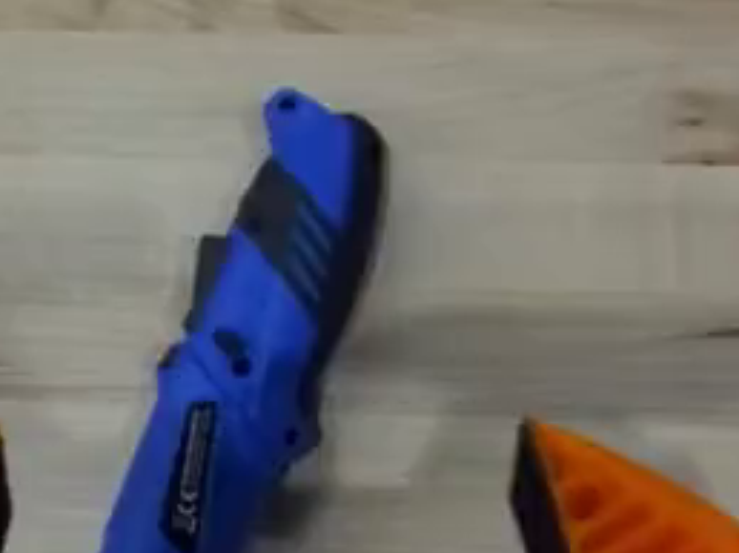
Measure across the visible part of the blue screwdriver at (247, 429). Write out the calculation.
True size ≈ 5.4 cm
Endpoints: (155, 400), (311, 450)
Size in the image = √((311 − 155)² + (450 − 400)²) = 164 px
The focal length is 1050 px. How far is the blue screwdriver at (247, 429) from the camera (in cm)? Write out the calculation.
Distance = focal length × true size ÷ size in the image = 1050 × 5.4 ÷ 164 = 34.6 cm
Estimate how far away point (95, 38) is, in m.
0.38
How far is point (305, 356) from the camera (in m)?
0.34
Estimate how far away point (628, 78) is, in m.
0.37
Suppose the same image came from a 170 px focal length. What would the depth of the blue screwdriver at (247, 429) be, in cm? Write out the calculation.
Distance = focal length × true size ÷ size in the image = 170 × 5.4 ÷ 164 = 5.6 cm
